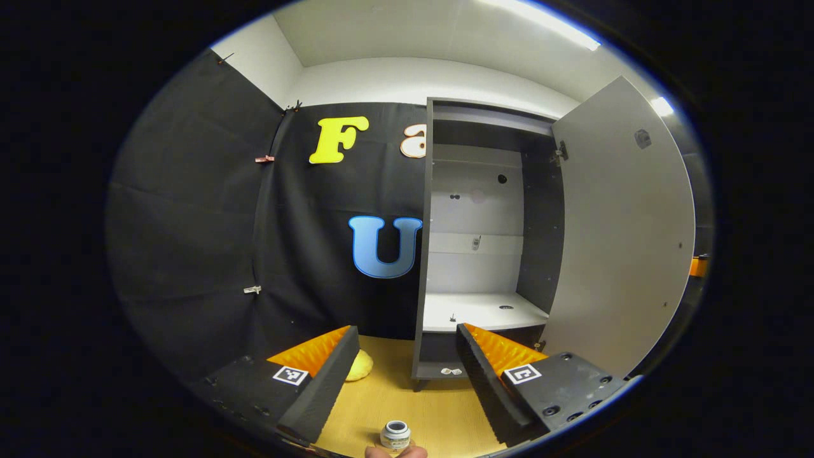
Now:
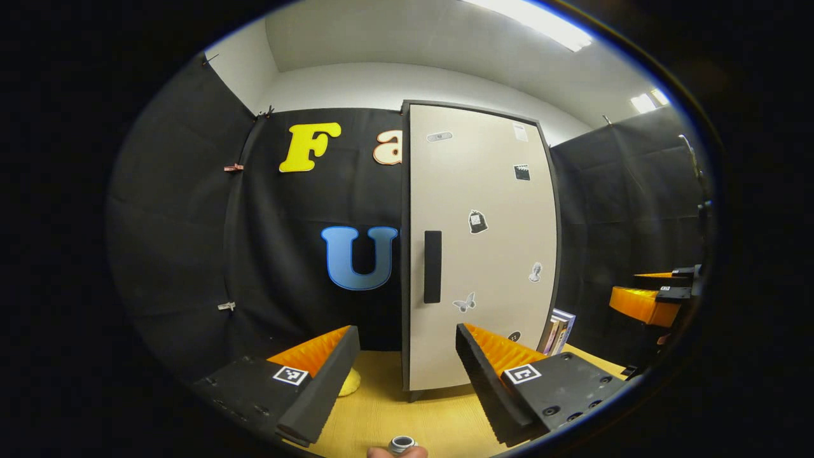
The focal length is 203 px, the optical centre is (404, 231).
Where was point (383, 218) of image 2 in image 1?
[409, 209]
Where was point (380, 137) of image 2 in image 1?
[407, 131]
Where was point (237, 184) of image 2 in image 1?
[268, 174]
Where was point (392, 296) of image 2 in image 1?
[412, 285]
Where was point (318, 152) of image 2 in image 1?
[346, 145]
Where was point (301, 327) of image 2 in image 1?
[323, 313]
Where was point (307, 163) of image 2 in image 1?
[336, 155]
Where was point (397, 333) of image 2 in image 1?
[412, 323]
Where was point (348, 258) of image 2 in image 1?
[373, 247]
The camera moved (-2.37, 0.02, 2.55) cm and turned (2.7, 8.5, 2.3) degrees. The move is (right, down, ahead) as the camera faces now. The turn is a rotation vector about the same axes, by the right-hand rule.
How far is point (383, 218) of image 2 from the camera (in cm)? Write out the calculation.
In image 1: (409, 209)
Lens distortion: small
Corrected for the turn = (409, 209) rotated by (-2.7, -8.5, -2.3) degrees = (378, 219)
Disparity in x = 378 − 383 = -5 px, too small to triangulate
Estimated depth ≈ 88.1 cm
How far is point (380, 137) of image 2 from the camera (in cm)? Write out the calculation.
In image 1: (407, 131)
Lens distortion: too large to triangulate
Estimated depth ≈ 92.0 cm
